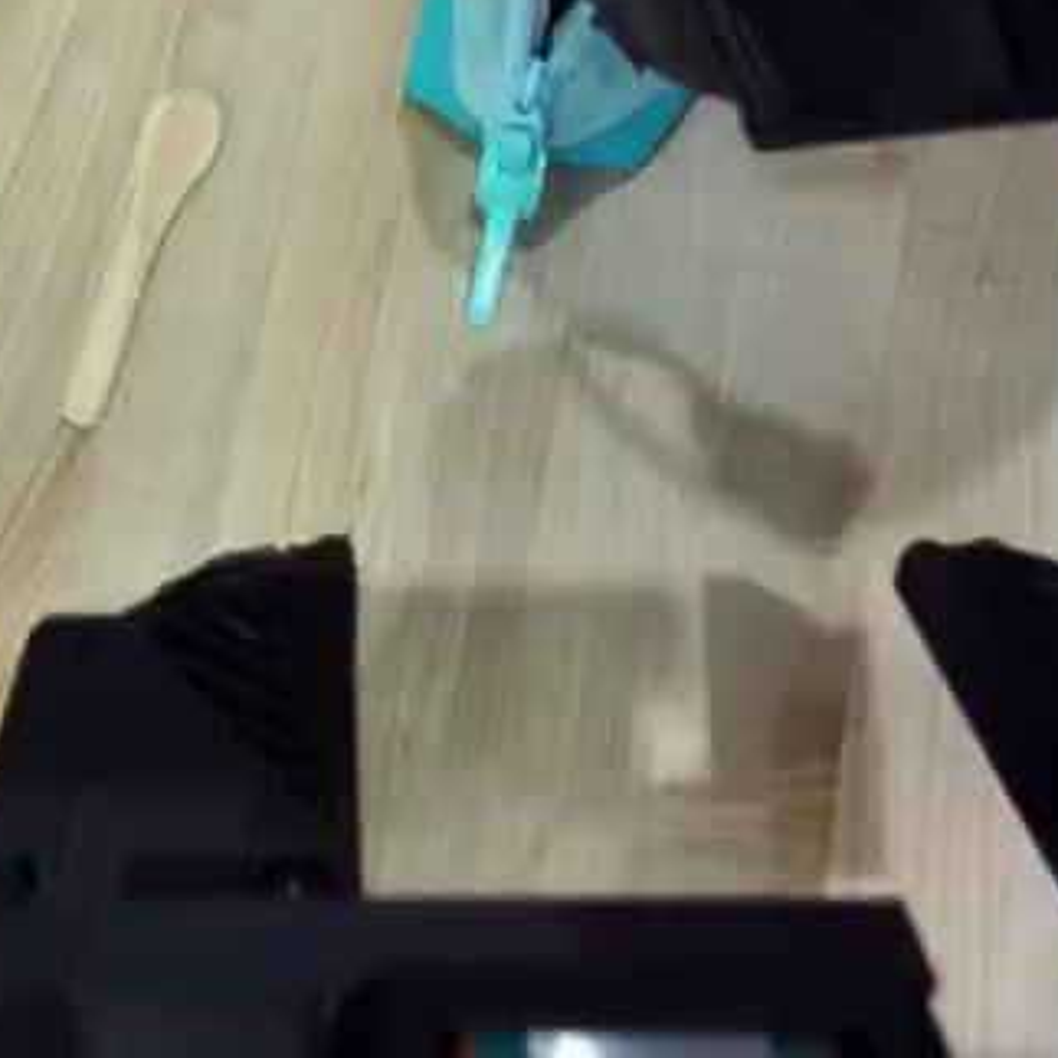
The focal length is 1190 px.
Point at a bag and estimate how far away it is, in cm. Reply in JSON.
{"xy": [519, 76], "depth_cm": 30.7}
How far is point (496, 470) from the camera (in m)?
0.35
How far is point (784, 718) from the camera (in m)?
0.33
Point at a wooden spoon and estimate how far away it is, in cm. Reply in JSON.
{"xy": [185, 126], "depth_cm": 37.0}
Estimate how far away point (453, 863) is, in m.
0.33
